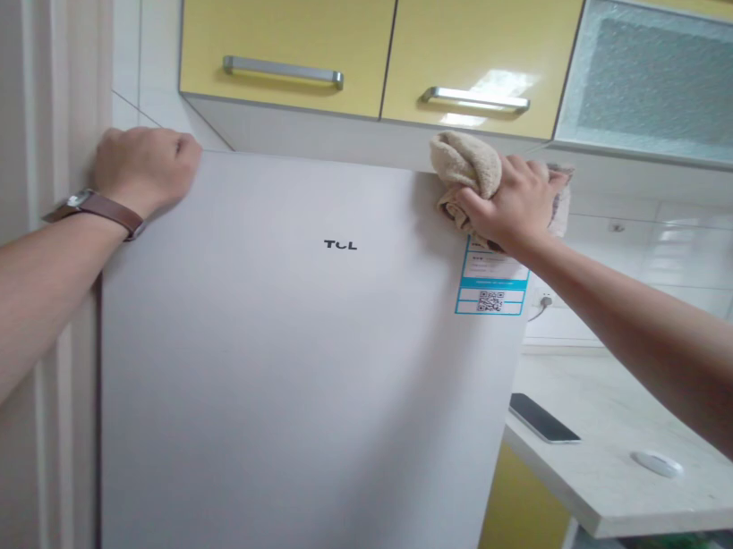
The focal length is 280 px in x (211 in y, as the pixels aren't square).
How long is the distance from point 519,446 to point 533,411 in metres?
0.128

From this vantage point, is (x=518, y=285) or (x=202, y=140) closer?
(x=518, y=285)

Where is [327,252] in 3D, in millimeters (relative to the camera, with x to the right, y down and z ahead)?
(-47, -34, 325)

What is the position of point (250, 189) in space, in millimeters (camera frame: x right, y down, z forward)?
(-129, -124, 294)

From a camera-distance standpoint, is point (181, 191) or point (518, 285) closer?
point (181, 191)

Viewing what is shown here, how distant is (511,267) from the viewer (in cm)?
37.8

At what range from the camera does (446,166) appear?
0.293 meters

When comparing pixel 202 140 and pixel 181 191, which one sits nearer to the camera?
pixel 181 191

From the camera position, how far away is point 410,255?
34.3 cm

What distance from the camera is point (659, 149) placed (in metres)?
0.618

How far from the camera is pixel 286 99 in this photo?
18.28 inches

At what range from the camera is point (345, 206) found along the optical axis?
1.043ft

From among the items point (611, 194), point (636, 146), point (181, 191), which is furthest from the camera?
point (611, 194)

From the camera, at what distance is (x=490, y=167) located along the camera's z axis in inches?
11.10

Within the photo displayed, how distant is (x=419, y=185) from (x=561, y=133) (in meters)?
0.468

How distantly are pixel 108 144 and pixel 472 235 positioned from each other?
1.333 ft

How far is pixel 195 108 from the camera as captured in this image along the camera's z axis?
460 millimetres

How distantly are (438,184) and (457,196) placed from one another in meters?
0.042

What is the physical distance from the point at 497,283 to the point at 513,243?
0.321 feet

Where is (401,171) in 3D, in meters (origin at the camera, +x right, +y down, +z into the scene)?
(0.040, -0.159, 0.319)

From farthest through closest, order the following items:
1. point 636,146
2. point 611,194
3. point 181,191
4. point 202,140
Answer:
1. point 611,194
2. point 636,146
3. point 202,140
4. point 181,191

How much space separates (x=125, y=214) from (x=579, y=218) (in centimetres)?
130.7

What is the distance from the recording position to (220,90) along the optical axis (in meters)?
0.444
